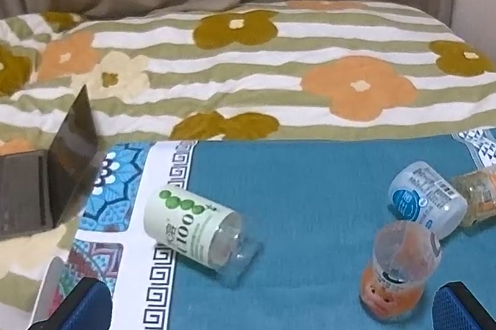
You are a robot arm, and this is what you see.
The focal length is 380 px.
To swap the places of the open laptop and the yellow-orange cup located at x=488, y=191, which way in the image must the open laptop move, right or left?
right

Suppose a light puff of air blows the open laptop slightly toward the camera's right. Do the open laptop and the green-white cup located at x=198, y=232 end up further apart or closer together?
closer together

If a radar at the camera scanned the scene, which of the open laptop or the orange cup located at x=398, y=272 would give the shorter echo delay?
the orange cup

Suppose the white-blue cup located at x=426, y=200 stays put and the green-white cup located at x=198, y=232 is blown toward it. Would the green-white cup located at x=198, y=232 drift to the right in the photo?
yes

If pixels are streamed from the bottom row upward, does the white-blue cup located at x=426, y=200 arrive before the orange cup located at x=398, y=272?
no

In a depth map from this camera where larger values mean farther, would the green-white cup located at x=198, y=232 have a smaller value than the open laptop?
yes

